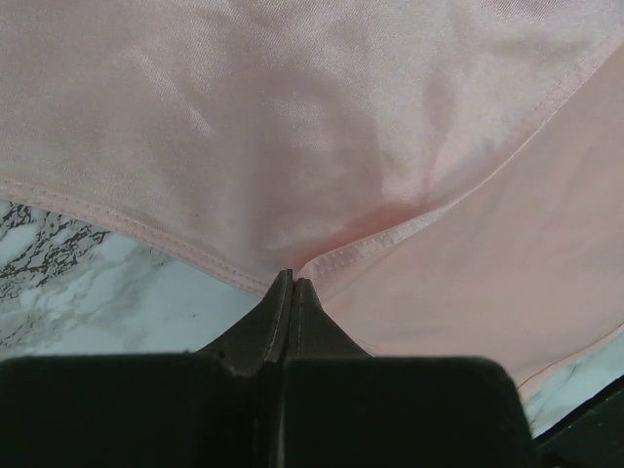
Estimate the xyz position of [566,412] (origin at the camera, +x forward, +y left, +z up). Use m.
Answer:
(0.245, -0.164, -0.113)

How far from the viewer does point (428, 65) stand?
13.0 centimetres

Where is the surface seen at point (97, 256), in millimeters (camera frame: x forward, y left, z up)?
(148, 85, -7)

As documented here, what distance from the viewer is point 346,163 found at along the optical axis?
0.143 m

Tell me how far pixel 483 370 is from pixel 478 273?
0.159m

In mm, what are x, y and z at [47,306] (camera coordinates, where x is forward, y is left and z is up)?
(155, 110, -28)

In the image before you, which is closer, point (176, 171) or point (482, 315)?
point (176, 171)

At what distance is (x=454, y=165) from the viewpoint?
0.150 metres

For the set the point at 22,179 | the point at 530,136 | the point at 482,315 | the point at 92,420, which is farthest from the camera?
the point at 482,315

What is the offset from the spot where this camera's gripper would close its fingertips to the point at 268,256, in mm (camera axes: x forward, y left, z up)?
(10, 13, 11)

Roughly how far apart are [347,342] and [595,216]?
15.3 cm

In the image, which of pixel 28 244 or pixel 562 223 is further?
pixel 562 223

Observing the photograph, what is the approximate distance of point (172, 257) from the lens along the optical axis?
0.500ft

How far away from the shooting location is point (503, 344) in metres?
0.204

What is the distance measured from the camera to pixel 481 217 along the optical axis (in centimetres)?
16.5

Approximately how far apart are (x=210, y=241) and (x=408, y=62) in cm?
9.8

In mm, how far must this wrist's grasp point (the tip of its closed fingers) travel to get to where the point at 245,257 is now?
26

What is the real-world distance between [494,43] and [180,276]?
0.146 meters

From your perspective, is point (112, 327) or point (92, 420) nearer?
point (92, 420)

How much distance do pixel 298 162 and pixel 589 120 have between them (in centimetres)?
11.6

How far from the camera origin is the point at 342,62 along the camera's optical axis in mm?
125

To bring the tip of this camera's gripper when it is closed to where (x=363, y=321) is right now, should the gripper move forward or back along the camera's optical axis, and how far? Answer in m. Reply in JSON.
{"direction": "forward", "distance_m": 0.033}

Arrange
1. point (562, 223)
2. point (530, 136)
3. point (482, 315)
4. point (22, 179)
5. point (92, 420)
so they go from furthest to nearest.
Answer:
point (482, 315) → point (562, 223) → point (530, 136) → point (22, 179) → point (92, 420)

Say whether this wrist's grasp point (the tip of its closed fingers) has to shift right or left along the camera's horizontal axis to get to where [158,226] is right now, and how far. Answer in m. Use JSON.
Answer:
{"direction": "left", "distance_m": 0.053}

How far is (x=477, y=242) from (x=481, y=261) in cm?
1.1

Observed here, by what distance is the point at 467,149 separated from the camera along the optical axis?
148mm

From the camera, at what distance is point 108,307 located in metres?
0.160
